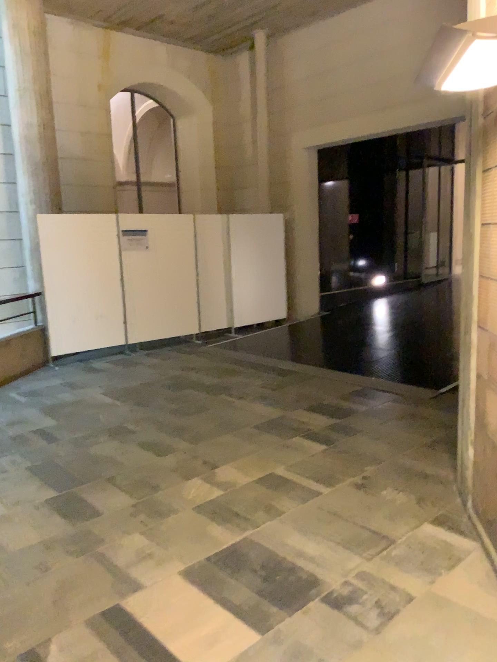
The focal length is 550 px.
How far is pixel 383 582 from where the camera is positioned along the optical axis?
2.48m

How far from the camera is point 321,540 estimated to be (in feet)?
9.27

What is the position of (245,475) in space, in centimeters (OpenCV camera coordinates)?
(-2, 97, 362)

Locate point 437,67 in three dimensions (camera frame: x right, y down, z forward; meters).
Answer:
(0.63, -0.88, 1.84)

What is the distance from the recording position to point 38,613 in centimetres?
235

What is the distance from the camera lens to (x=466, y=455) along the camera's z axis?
2969mm

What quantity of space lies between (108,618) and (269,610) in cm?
68

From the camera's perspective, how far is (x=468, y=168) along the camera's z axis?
2945mm

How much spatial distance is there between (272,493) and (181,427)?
1.42 metres

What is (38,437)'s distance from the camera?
442cm

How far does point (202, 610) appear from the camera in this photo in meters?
2.33

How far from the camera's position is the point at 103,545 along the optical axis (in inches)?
113

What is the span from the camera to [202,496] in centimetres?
336

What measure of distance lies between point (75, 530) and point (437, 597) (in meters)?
1.89

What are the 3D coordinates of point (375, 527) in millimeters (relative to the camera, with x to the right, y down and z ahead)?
(671, 1060, 2928)

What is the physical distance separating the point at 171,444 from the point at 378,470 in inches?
61.4

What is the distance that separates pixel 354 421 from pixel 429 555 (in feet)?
6.29
